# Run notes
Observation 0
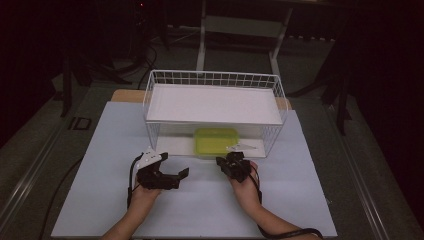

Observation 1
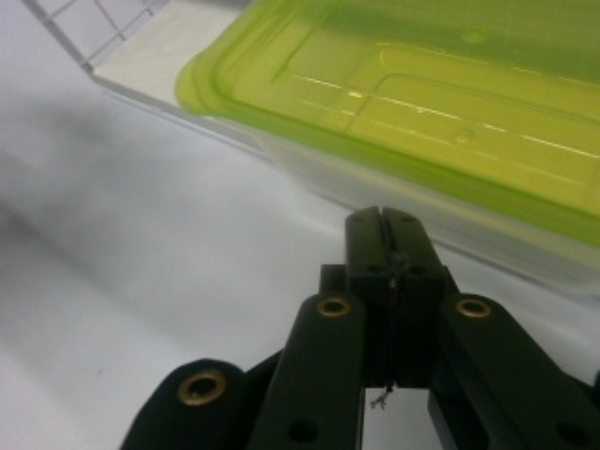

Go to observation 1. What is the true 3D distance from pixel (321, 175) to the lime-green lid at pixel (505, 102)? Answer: Approximately 0.081 metres.
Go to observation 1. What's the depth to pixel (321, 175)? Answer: Approximately 0.171 metres.
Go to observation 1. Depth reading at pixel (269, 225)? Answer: Approximately 0.174 metres.
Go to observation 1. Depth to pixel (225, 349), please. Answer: Approximately 0.152 metres.
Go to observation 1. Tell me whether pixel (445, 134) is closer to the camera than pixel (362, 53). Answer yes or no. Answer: Yes.
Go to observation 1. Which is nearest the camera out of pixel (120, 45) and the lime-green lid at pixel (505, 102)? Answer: The lime-green lid at pixel (505, 102).
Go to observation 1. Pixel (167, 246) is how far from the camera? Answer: Approximately 0.183 metres.
